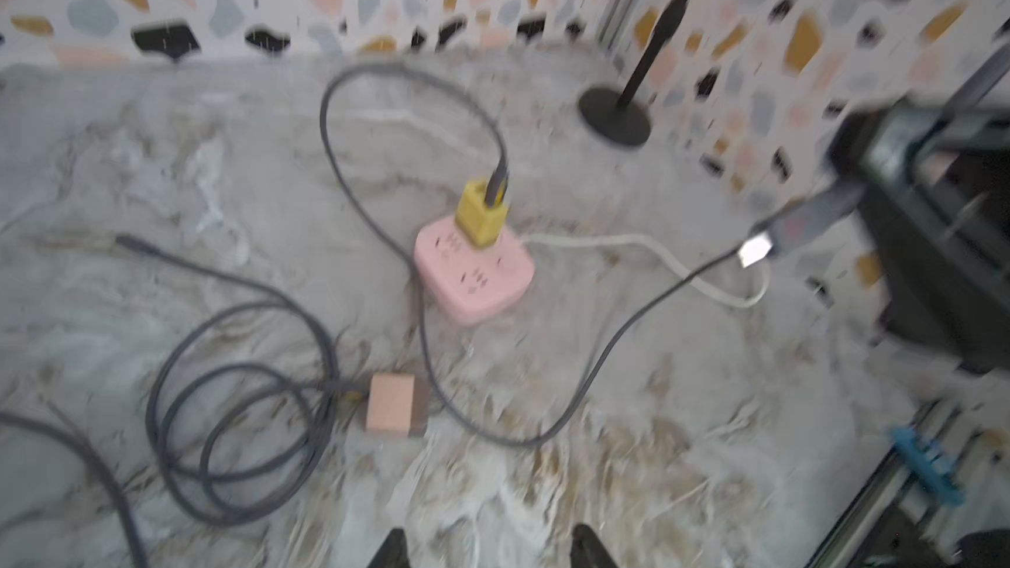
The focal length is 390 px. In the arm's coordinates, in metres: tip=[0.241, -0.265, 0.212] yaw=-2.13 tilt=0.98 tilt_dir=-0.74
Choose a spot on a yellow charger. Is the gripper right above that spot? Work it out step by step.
Yellow charger: pixel (481, 214)
Where the gripper would land: (409, 546)
Error right in the image: about 0.034 m
Error up in the image: about 0.237 m
Image right, in the arm's axes = (cos(yaw), sin(yaw)) = (cos(-2.13), sin(-2.13)) = (-0.531, -0.848)
Image up, in the arm's axes = (-sin(yaw), cos(yaw)) = (0.848, -0.531)
Move = error right * image right + error up * image up = 0.034 * (-0.531, -0.848) + 0.237 * (0.848, -0.531) = (0.183, -0.155) m
New position = tip + move = (0.241, -0.265) + (0.183, -0.155) = (0.424, -0.420) m
Distance to move = sqrt(0.183^2 + (-0.155)^2) = 0.240 m
Lined up (within 0.02 m)? 0.240 >= 0.02, so no
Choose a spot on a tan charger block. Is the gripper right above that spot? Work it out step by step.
Tan charger block: pixel (391, 404)
Where the gripper would land: (409, 546)
Error right in the image: about -0.023 m
Error up in the image: about 0.087 m
Image right, in the arm's axes = (cos(yaw), sin(yaw)) = (cos(-2.13), sin(-2.13)) = (-0.531, -0.848)
Image up, in the arm's axes = (-sin(yaw), cos(yaw)) = (0.848, -0.531)
Move = error right * image right + error up * image up = -0.023 * (-0.531, -0.848) + 0.087 * (0.848, -0.531) = (0.086, -0.027) m
New position = tip + move = (0.241, -0.265) + (0.086, -0.027) = (0.327, -0.292) m
Distance to move = sqrt(0.086^2 + (-0.027)^2) = 0.090 m
Lined up (within 0.02 m)? 0.090 >= 0.02, so no
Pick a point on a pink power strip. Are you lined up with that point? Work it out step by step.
Pink power strip: pixel (475, 275)
Where the gripper would land: (409, 546)
Error right in the image: about 0.038 m
Error up in the image: about 0.204 m
Image right, in the arm's axes = (cos(yaw), sin(yaw)) = (cos(-2.13), sin(-2.13)) = (-0.531, -0.848)
Image up, in the arm's axes = (-sin(yaw), cos(yaw)) = (0.848, -0.531)
Move = error right * image right + error up * image up = 0.038 * (-0.531, -0.848) + 0.204 * (0.848, -0.531) = (0.153, -0.141) m
New position = tip + move = (0.241, -0.265) + (0.153, -0.141) = (0.394, -0.406) m
Distance to move = sqrt(0.153^2 + (-0.141)^2) = 0.208 m
Lined up (within 0.02 m)? 0.208 >= 0.02, so no
